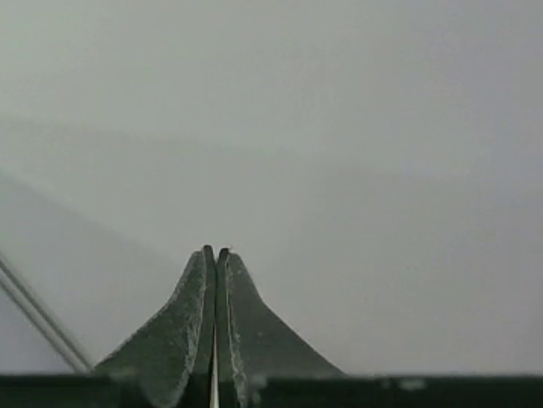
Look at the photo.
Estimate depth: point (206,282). 11.9 centimetres.
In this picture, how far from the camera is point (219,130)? 63.8 centimetres.
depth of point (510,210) 56.1 centimetres.
